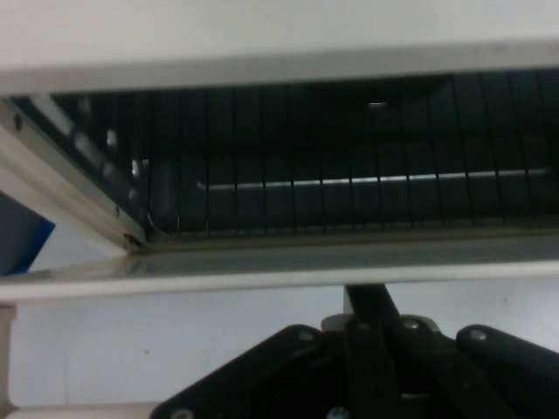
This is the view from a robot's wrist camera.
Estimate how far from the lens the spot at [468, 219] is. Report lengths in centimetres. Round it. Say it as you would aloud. Forty centimetres.
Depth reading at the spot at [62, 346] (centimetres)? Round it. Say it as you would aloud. Forty-four centimetres.
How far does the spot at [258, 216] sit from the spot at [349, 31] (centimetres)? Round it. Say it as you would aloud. Twenty-six centimetres.
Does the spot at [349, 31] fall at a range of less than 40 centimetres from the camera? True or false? True.
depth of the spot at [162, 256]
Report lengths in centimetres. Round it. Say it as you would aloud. Thirty-eight centimetres.
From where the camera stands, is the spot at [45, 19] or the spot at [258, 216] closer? The spot at [45, 19].
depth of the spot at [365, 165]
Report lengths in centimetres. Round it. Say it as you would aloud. Forty-two centimetres.
